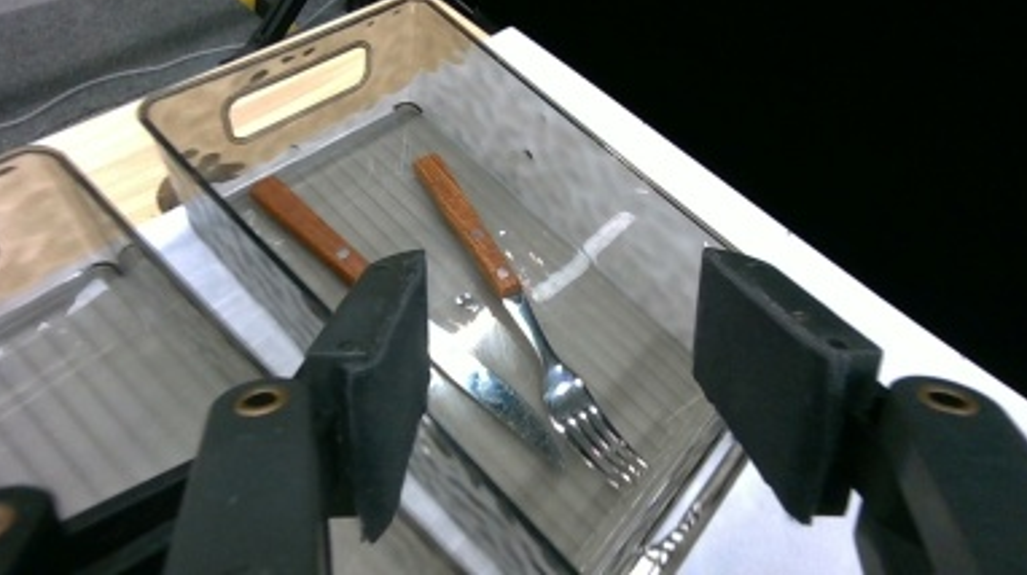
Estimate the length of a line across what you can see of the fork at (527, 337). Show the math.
Actual size ≈ 19.8 cm
Edge pixels: (414, 167), (626, 485)
Apparent size = √((626 - 414)² + (485 - 167)²) = 382 px
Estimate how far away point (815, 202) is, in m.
0.985
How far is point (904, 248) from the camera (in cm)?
91.7
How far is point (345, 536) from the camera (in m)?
0.231
